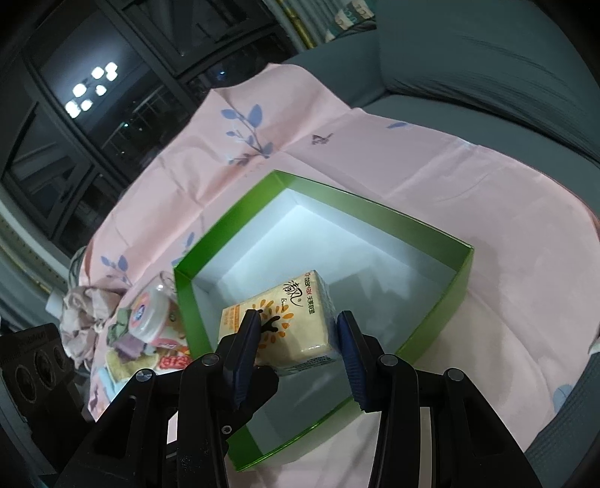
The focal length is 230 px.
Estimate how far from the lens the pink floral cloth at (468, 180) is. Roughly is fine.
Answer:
9 inches
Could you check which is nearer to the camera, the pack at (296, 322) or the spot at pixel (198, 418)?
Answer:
the spot at pixel (198, 418)
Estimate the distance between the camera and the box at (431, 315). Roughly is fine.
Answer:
4 inches
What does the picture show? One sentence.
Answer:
A black gripper holds a cream-coloured packet over an open green box on a pink cloth with blue leaf patterns, with a sofa and dark windows behind.
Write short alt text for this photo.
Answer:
Robot gripper holding a small packet at an open box on a cloth-covered surface.
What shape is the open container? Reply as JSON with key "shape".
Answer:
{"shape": "rectangular"}
